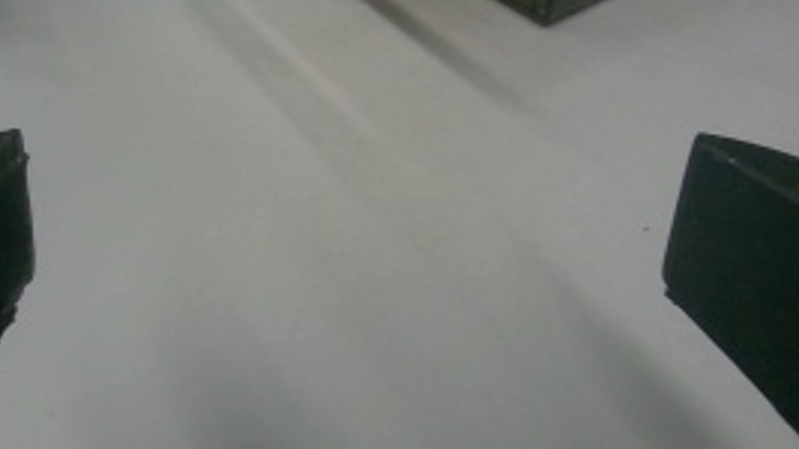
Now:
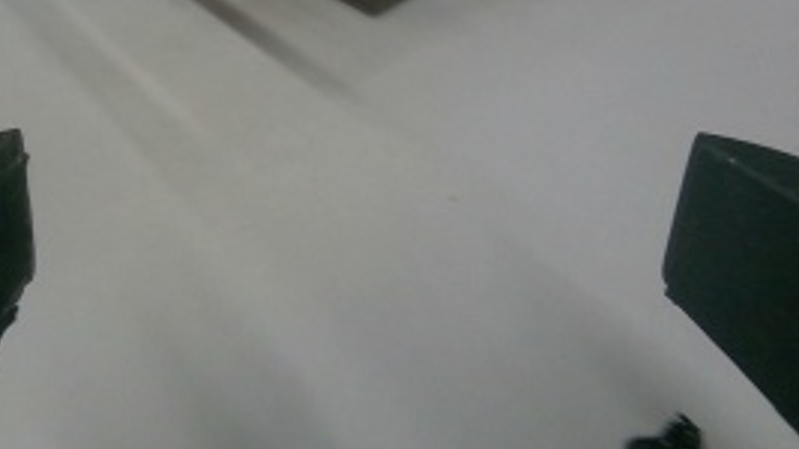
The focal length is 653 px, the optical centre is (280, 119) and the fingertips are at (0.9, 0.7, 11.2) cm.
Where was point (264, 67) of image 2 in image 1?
[430, 67]
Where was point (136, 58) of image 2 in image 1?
[295, 45]
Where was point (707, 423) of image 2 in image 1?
out of view
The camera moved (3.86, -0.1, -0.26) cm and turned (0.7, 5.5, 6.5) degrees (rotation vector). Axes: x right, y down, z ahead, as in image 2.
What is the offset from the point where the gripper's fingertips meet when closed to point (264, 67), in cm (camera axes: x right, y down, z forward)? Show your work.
In image 1: (430, 67)
Lens distortion: small
With the camera's turn undone = (430, 67) rotated by (-0.7, -5.5, -6.5) degrees = (359, 63)
Disparity in x = 359 - 264 = 95 px
Pixels from centre = 359 - 280 = 79 px
Depth = (focal length * move right - pixels from centre * move ahead) / disparity = (653 * 3.86 - 79 * (-0.26)) / 95 = (2520.58 - (-20.54)) / 95 = 2541.12 / 95 = 26.7 cm
Right of the camera = (x - centre x) * depth / focal length = (264 - 280) * 26.7 / 653 = -0.7 cm
Down from the camera = (y - centre y) * depth / focal length = (67 - 119) * 26.7 / 653 = -2.1 cm
Offset = (right, down, depth) - fingertips = (-0.7, -2.1, 26.7) - (0.9, 0.7, 11.2) = (-1.6, -2.8, 15.5) cm
Would closing now pinch that exact spot? no
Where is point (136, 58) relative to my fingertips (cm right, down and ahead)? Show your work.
In image 1: (295, 45)
Lens distortion: small
With the camera's turn undone = (295, 45) rotated by (-0.7, -5.5, -6.5) degrees = (224, 55)
Disparity in x = 224 - 136 = 88 px
Pixels from centre = 224 - 280 = -56 px
Depth = (focal length * move right - pixels from centre * move ahead) / disparity = (653 * 3.86 - (-56) * (-0.26)) / 88 = (2520.58 - 14.56) / 88 = 2506.02 / 88 = 28.5 cm
Right of the camera = (x - centre x) * depth / focal length = (136 - 280) * 28.5 / 653 = -6.3 cm
Down from the camera = (y - centre y) * depth / focal length = (58 - 119) * 28.5 / 653 = -2.7 cm
Offset = (right, down, depth) - fingertips = (-6.3, -2.7, 28.5) - (0.9, 0.7, 11.2) = (-7.2, -3.4, 17.3) cm
Would closing now pinch that exact spot? no
